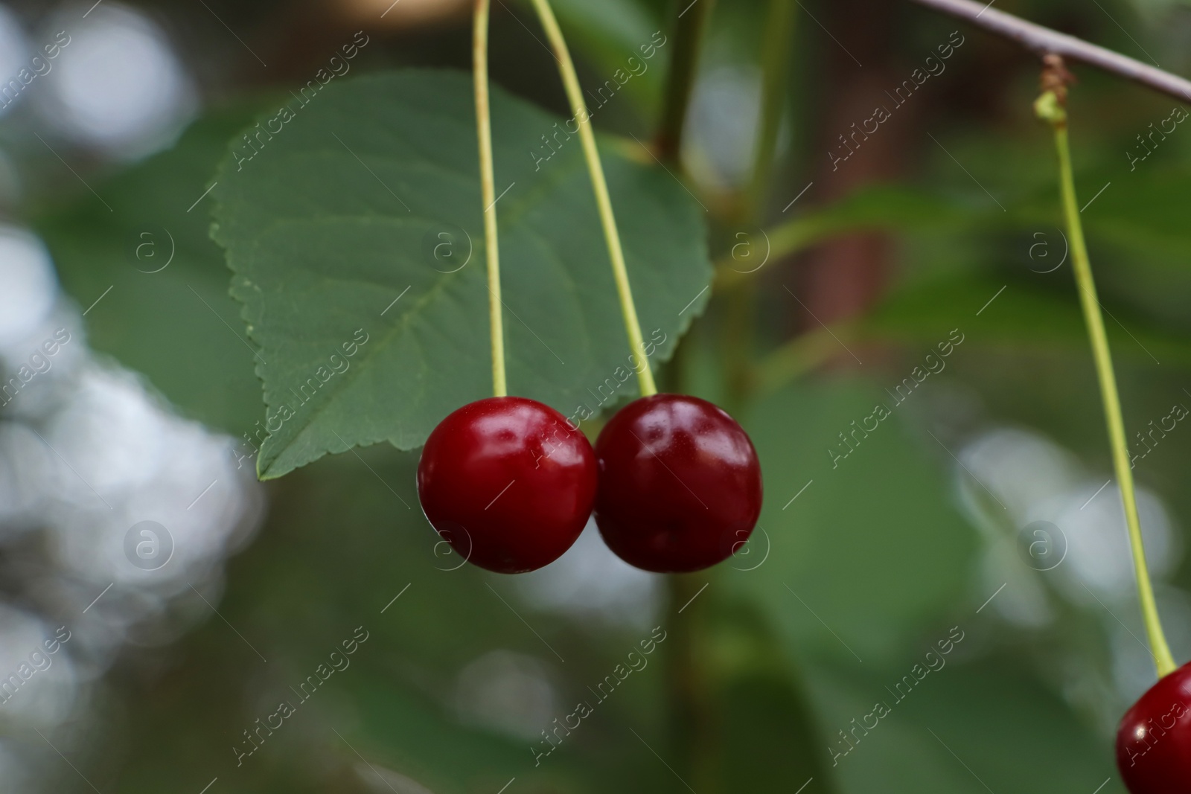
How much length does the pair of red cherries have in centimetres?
3.7 cm.

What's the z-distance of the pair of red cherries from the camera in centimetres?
14.1 cm.

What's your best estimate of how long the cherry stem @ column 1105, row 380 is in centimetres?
7.2 cm.

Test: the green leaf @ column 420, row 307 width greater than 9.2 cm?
No.

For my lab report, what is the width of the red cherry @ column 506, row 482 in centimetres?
1.8 cm.

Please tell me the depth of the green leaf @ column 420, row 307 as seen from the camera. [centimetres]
16.1 cm.

